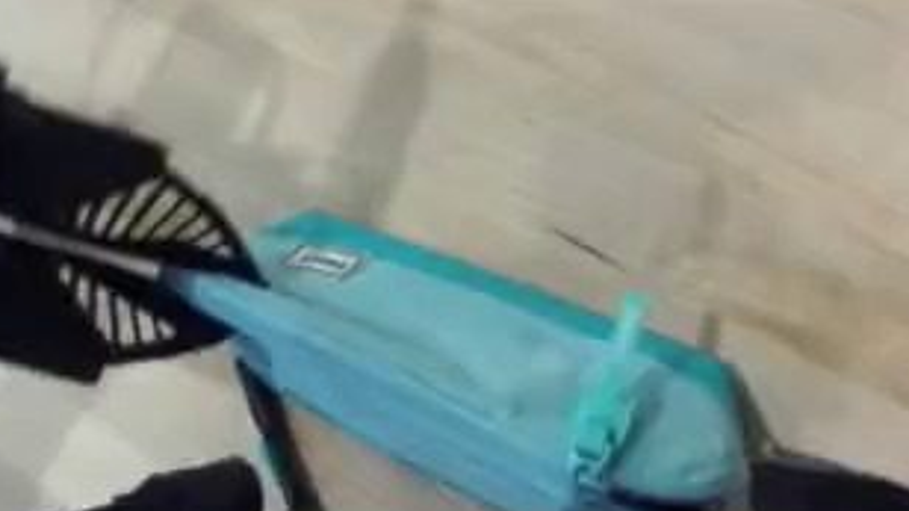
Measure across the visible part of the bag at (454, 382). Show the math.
True span ≈ 7.9 cm
Opposite edges: (413, 468), (504, 279)
Span in pixels = √((504 - 413)² + (468 - 279)²) = 210 px
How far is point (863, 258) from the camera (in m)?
0.392
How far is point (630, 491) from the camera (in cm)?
33.5
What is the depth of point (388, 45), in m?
0.475
